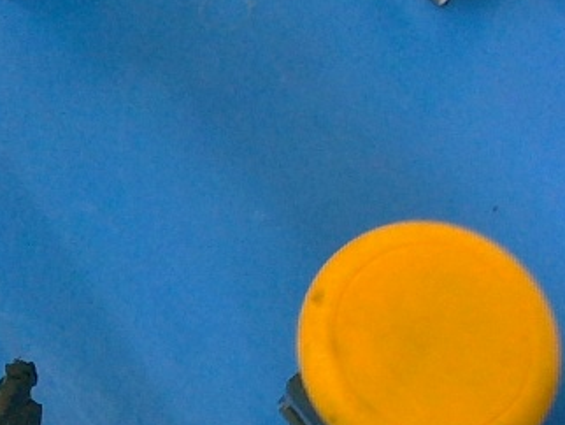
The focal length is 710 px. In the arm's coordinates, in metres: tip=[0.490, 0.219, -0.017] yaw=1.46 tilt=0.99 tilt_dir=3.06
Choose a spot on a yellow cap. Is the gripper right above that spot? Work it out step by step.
Yellow cap: pixel (427, 350)
Spot straight below the gripper: (317, 400)
Gap right in the image ≈ 0.015 m
Gap up in the image ≈ 0.006 m
Image right, in the arm's axes = (cos(yaw), sin(yaw)) = (cos(1.46), sin(1.46)) = (0.111, 0.994)
Image up, in the arm's axes = (-sin(yaw), cos(yaw)) = (-0.994, 0.111)
Move = gap right × image right + gap up × image up = 0.015 × (0.111, 0.994) + 0.006 × (-0.994, 0.111) = (-0.004, 0.016) m
New position = tip + move = (0.490, 0.219) + (-0.004, 0.016) = (0.486, 0.235) m
Length of the move = √((-0.004)² + 0.016²) = 0.016 m
Lined up (within 0.02 m)? 0.016 < 0.02, so yes
